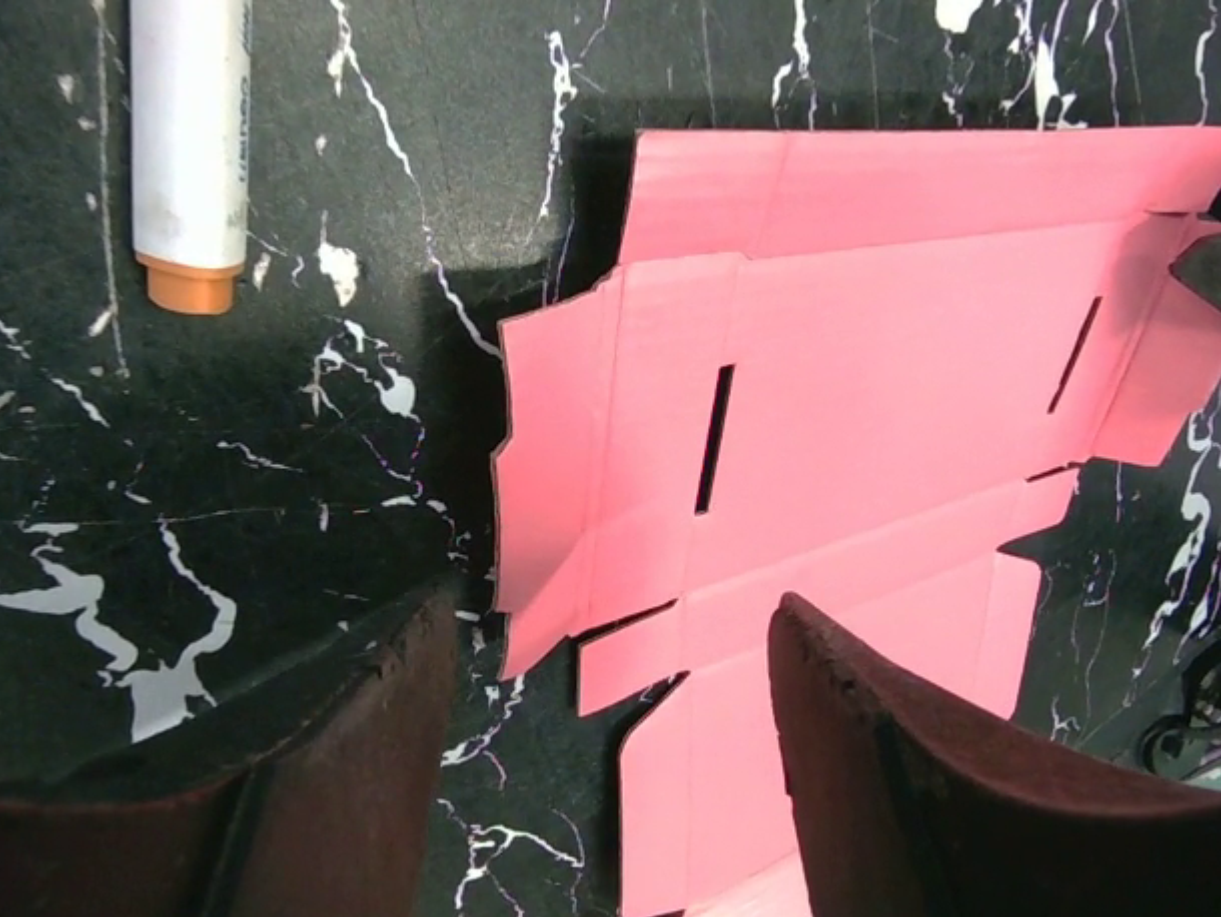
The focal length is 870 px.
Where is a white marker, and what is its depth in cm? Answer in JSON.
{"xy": [189, 141], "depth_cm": 10.1}
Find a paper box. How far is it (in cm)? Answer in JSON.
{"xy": [869, 401], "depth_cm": 19.5}
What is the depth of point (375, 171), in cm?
12.4
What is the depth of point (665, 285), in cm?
14.7
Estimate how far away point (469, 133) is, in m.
0.13
